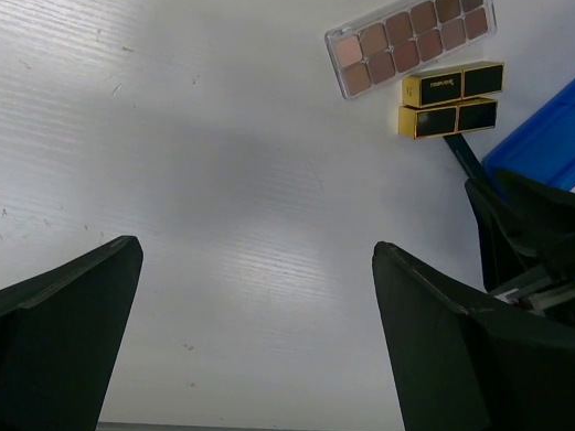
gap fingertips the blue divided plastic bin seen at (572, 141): 11.8 inches
